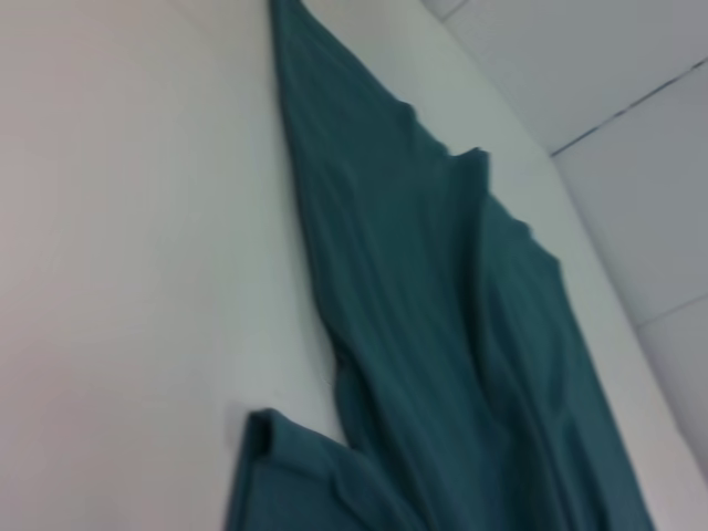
Prompt: Which of pixel (x=243, y=339) and pixel (x=587, y=422) is at the front, depth-wise?
Options: pixel (x=587, y=422) | pixel (x=243, y=339)
Response: pixel (x=243, y=339)

Prompt: Where along the depth axis is pixel (x=455, y=178), counting from the camera?
Options: 1302mm | 641mm
Response: 641mm

Prompt: Between pixel (x=581, y=445) and pixel (x=576, y=177), what's closest to the camera?
Options: pixel (x=576, y=177) | pixel (x=581, y=445)
Response: pixel (x=581, y=445)

Prompt: Pixel (x=454, y=30) is less than 2000mm from camera, true?
Options: No | Yes
Response: Yes

Prompt: Guess how far pixel (x=665, y=107) is from the lens.
Options: 1179mm | 293mm | 2364mm | 588mm
Response: 1179mm

Prompt: Between pixel (x=665, y=107) and pixel (x=454, y=30), what's the distance?
Options: 1788mm | 857mm | 411mm | 3729mm
Response: 411mm

